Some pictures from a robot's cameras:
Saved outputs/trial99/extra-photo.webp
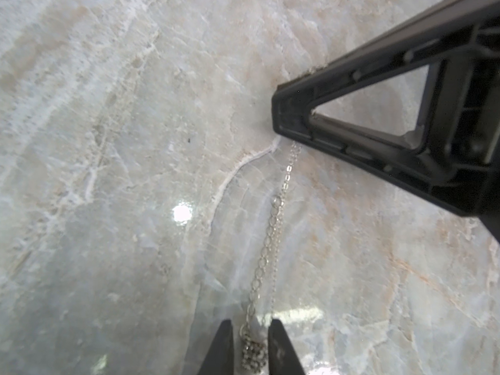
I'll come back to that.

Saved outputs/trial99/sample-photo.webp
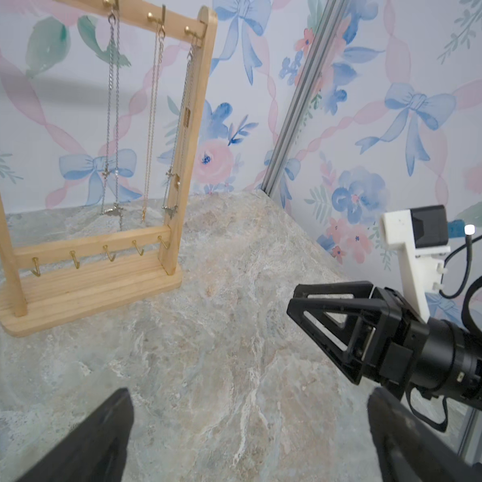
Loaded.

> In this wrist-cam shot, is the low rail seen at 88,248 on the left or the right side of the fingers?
Confirmed: left.
